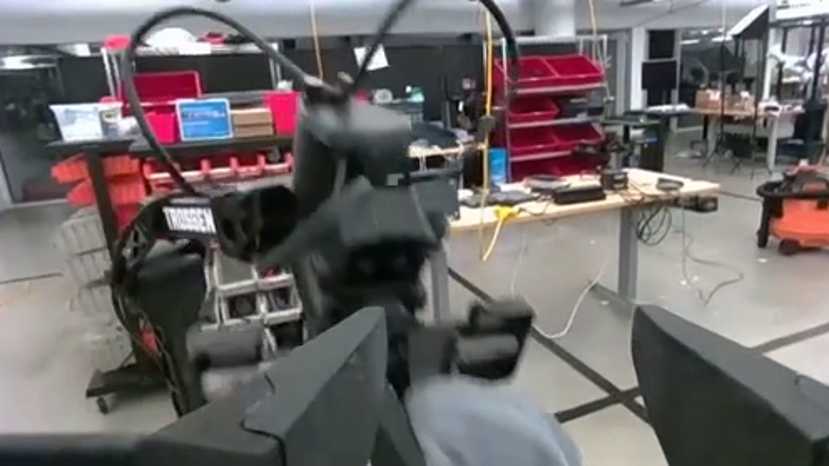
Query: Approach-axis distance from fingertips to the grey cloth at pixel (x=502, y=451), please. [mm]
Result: 92 mm
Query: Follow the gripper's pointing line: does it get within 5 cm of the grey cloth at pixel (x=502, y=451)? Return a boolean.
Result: false
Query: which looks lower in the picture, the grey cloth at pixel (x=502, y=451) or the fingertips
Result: the grey cloth at pixel (x=502, y=451)
